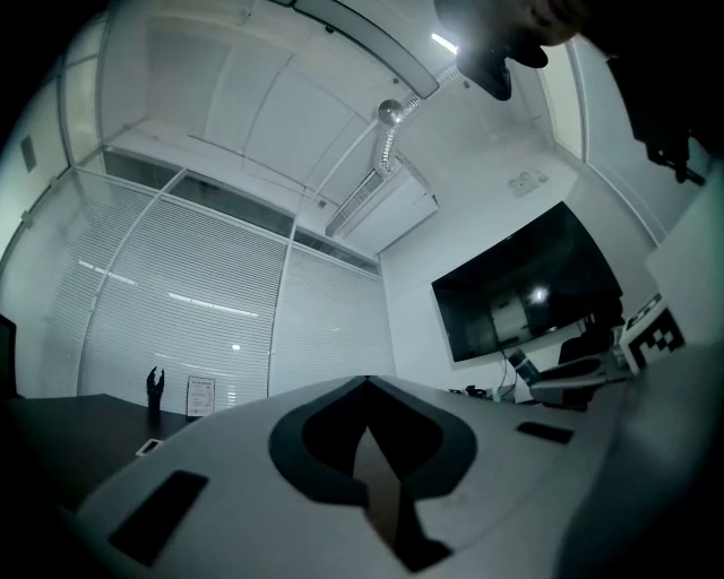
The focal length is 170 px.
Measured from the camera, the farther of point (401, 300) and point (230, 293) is point (401, 300).
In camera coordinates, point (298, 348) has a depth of 1.23 m.
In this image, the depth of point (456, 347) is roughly 1.20 m.
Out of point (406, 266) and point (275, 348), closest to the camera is point (275, 348).
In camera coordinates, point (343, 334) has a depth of 1.57 m.
